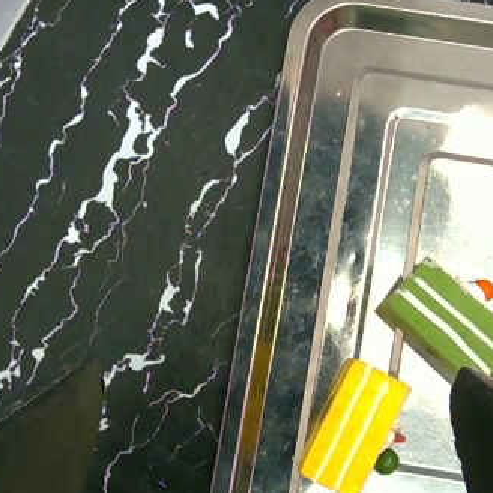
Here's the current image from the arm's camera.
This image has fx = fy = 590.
Prompt: Would the yellow block near (367,402) be too wide for fingers opened to 80 millimetres?
A. Yes
B. No
Response: B. No

Prompt: So if the yellow block near (367,402) were to go to where the silver tray near (427,113) is, what's that move in the camera's left/right, up/down and forward/back?
A. 41 millimetres left, then 156 millimetres down, then 43 millimetres forward
B. 41 millimetres right, then 156 millimetres down, then 43 millimetres forward
C. 41 millimetres right, then 156 millimetres up, then 43 millimetres forward
D. 41 millimetres left, then 156 millimetres up, then 43 millimetres forward
Response: C. 41 millimetres right, then 156 millimetres up, then 43 millimetres forward

